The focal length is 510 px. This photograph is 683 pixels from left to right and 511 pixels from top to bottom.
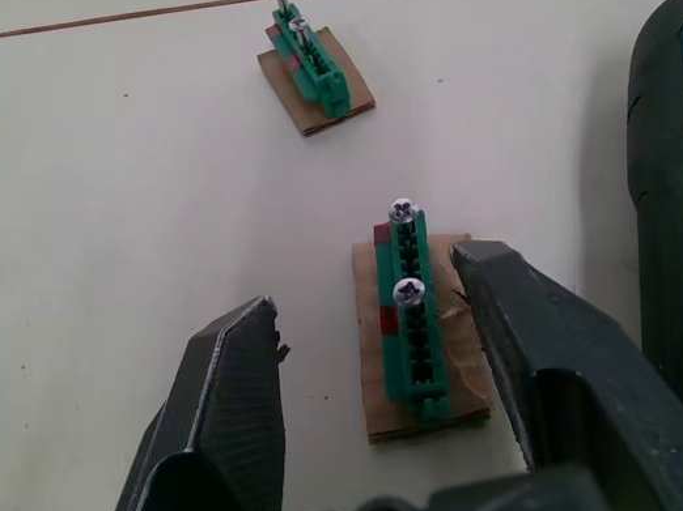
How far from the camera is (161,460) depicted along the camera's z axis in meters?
0.063

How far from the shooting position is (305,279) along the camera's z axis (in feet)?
0.403

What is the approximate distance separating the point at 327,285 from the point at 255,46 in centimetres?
9.0

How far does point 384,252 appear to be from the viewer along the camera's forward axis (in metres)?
0.117

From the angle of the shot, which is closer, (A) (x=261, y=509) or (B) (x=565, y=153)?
(A) (x=261, y=509)

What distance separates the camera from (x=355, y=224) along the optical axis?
13.2 cm

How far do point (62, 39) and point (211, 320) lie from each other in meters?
0.122

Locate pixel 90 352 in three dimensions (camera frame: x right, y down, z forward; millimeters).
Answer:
(-59, 23, 117)

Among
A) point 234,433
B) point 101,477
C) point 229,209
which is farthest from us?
point 229,209

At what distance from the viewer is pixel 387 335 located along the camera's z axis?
10.9 cm

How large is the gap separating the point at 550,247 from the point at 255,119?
89 mm

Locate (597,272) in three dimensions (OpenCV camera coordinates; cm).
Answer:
(6.0, 0.4, 12.1)

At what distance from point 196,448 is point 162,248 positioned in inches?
2.97

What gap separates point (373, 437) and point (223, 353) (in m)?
0.038

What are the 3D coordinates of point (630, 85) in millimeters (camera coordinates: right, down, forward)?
(69, -41, 124)

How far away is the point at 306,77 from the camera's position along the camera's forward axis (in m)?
0.147

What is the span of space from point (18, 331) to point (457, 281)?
0.106 meters

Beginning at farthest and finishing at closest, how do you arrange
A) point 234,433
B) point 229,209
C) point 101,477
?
1. point 229,209
2. point 101,477
3. point 234,433

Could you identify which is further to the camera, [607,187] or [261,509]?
[607,187]

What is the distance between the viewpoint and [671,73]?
11.2cm

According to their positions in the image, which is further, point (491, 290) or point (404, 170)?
point (404, 170)

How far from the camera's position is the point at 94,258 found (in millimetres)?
129

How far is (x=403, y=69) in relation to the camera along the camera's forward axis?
0.159 meters
